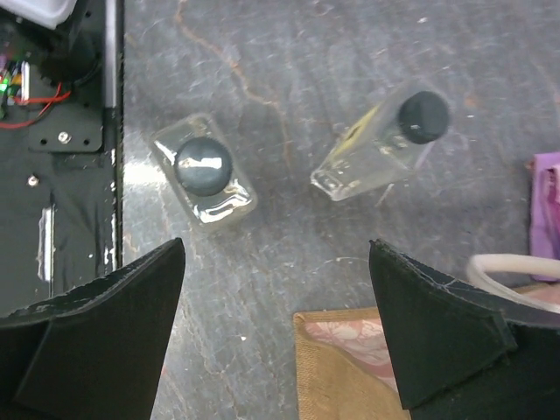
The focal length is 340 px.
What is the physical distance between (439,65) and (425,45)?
3.2cm

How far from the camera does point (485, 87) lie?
0.465 meters

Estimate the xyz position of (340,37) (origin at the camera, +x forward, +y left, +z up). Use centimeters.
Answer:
(43.0, -7.7, 22.0)

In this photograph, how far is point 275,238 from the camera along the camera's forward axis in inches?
15.34

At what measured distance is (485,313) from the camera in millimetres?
72

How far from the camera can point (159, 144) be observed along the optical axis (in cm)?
21.5

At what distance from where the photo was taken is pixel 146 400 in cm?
10.8

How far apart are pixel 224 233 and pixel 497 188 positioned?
0.364 m

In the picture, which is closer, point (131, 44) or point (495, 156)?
point (131, 44)

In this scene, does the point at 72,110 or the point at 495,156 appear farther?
the point at 495,156

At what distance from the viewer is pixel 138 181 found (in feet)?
1.204

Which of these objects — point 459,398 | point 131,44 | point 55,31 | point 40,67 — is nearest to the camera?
point 459,398

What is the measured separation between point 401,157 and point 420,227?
206 mm

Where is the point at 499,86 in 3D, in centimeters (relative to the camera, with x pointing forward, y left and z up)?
(46.9, -30.4, 17.3)

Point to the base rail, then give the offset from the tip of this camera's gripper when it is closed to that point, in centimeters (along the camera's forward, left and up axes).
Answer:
(75, 184), offset (20.3, 21.1, 4.5)

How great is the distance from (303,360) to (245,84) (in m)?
0.323

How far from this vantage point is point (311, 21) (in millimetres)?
424

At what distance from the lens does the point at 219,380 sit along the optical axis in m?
0.364
